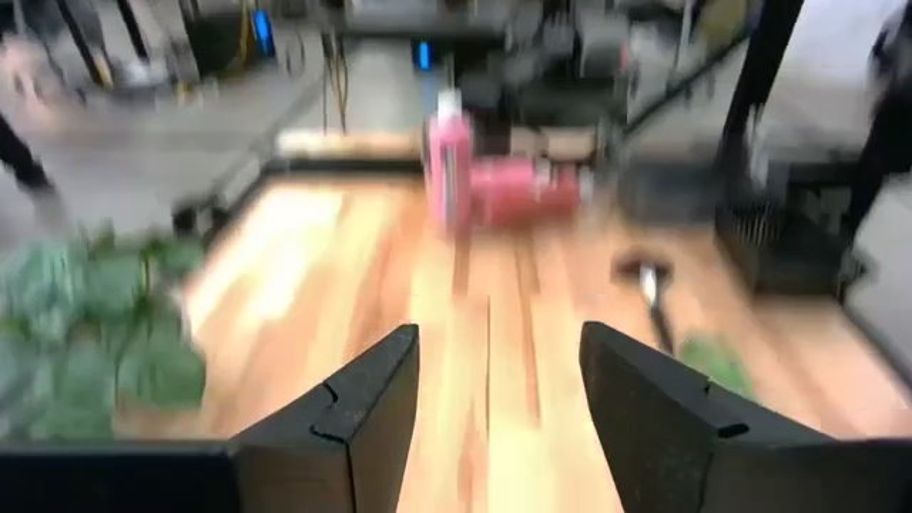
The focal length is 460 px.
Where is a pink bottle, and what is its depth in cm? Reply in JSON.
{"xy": [448, 166], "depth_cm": 54.4}
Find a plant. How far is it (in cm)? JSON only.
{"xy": [100, 355], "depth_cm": 34.1}
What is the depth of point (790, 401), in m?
0.39
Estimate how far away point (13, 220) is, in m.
2.33
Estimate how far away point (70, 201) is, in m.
2.48
